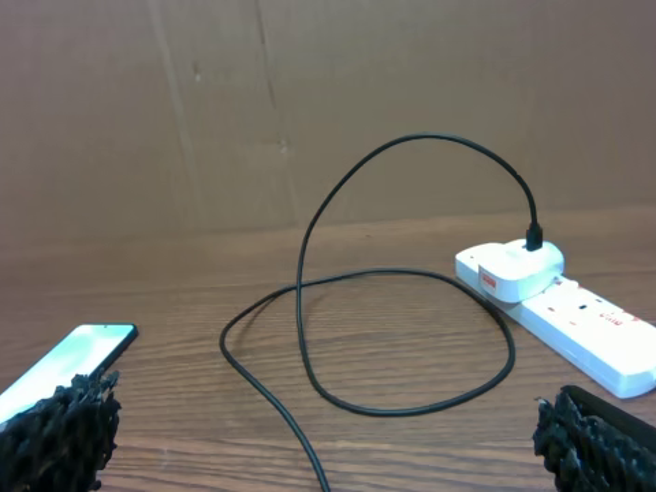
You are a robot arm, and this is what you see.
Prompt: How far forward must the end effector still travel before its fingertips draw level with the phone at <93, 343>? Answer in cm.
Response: The phone at <93, 343> is 28.2 centimetres ahead.

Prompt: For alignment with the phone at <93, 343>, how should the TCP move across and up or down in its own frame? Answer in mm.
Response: Move 243 millimetres to the left and 199 millimetres down.

